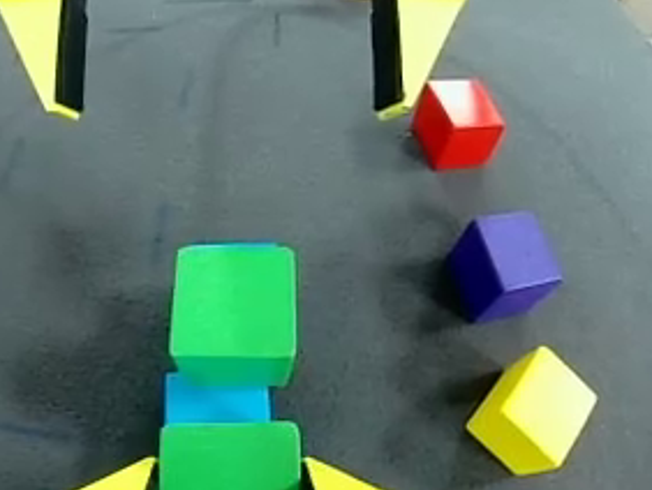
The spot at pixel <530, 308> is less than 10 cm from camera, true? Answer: No
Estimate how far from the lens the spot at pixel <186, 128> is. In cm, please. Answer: 23 cm
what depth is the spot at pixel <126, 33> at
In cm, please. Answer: 26 cm
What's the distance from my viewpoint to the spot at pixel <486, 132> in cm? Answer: 21 cm
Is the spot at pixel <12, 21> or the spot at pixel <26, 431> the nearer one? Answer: The spot at pixel <12, 21>
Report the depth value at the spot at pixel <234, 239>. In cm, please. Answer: 20 cm
